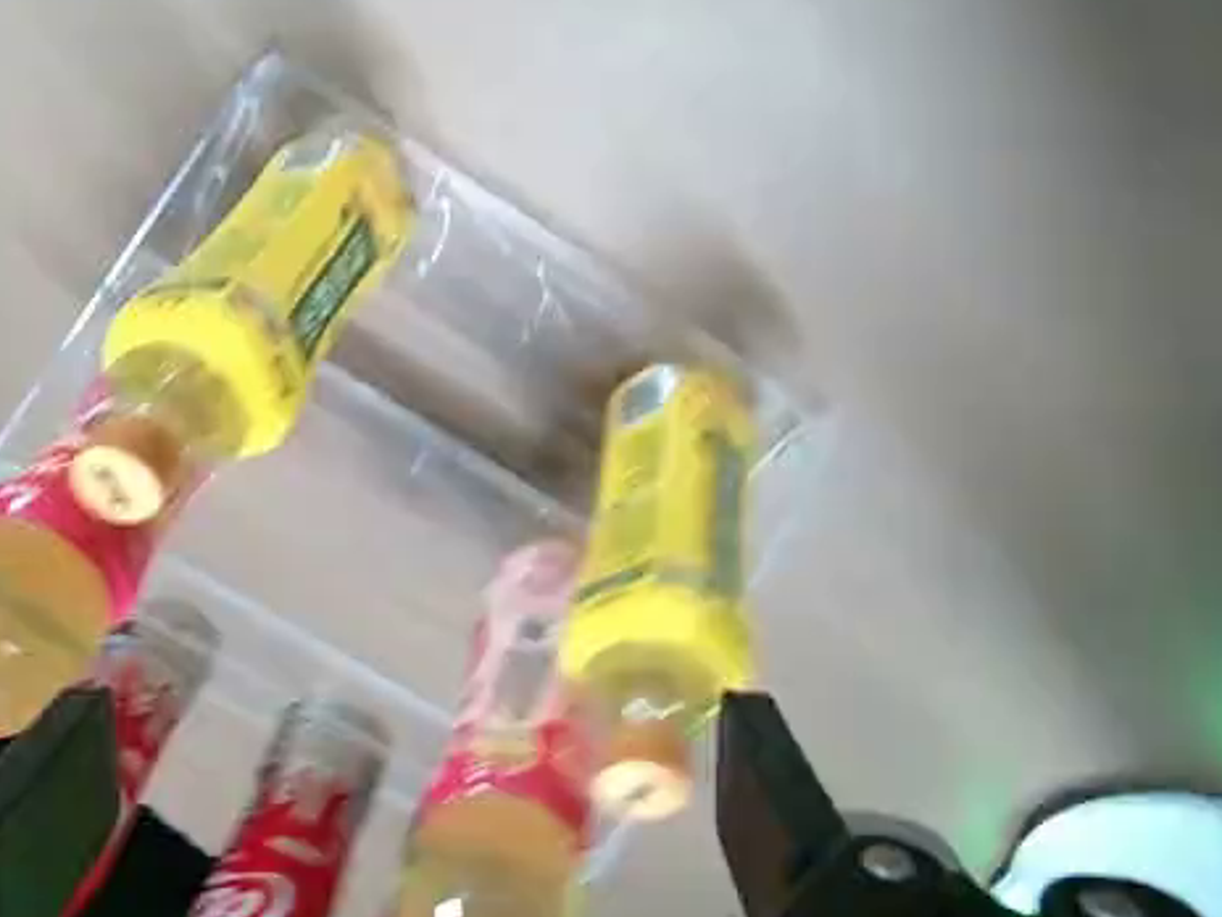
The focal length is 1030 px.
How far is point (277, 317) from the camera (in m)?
0.351
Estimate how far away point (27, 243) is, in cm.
54.9
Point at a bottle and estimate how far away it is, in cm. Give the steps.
Position in the image: (659, 625)
Opposite edges: (579, 589), (742, 593)
Apparent size = √((742 - 579)² + (593 - 589)²) = 163 px
True size ≈ 6.1 cm
Depth = focal length · true size / apparent size = 1030 · 6.1 / 163 = 38.5 cm
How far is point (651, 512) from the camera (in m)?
0.406
